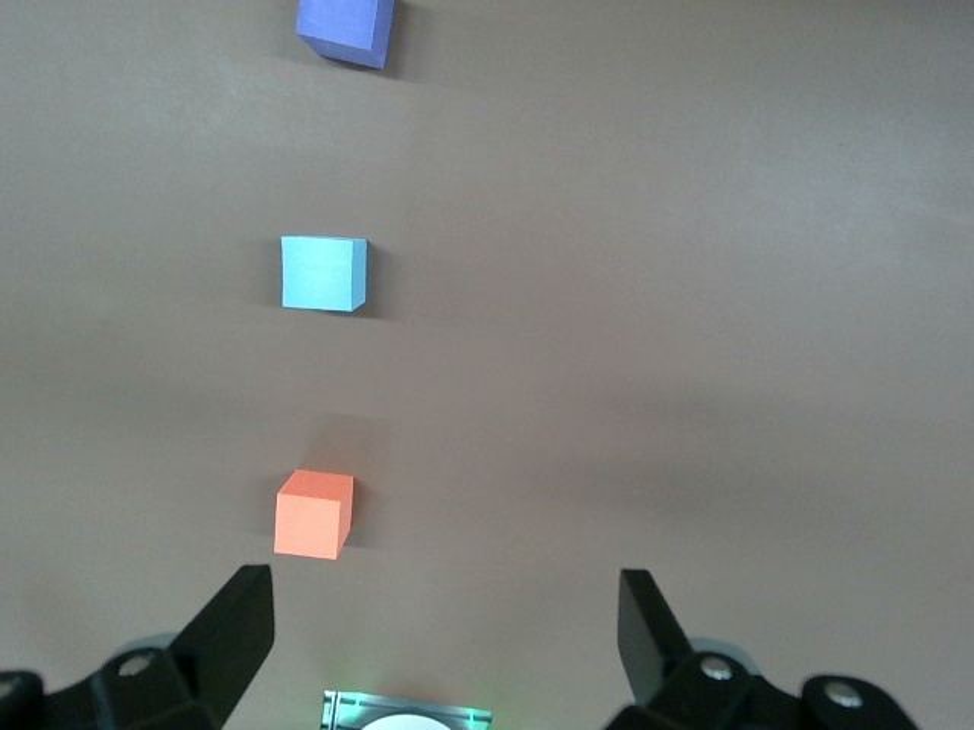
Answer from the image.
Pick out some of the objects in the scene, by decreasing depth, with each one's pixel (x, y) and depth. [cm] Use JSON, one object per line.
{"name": "orange cube", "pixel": [314, 508], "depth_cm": 55.3}
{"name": "light blue cube", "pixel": [318, 272], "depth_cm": 50.0}
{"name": "light blue cube", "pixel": [352, 31], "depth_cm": 45.7}

